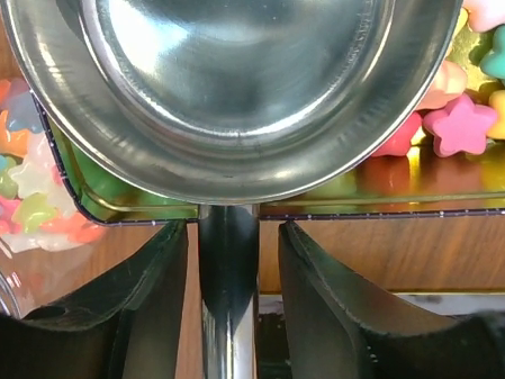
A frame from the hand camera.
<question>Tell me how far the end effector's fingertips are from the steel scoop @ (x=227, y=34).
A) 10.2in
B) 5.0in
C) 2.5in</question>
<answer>C</answer>
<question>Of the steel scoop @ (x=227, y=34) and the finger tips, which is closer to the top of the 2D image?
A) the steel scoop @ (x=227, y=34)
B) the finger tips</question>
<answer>A</answer>
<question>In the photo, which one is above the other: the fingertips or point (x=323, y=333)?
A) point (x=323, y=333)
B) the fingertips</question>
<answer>B</answer>
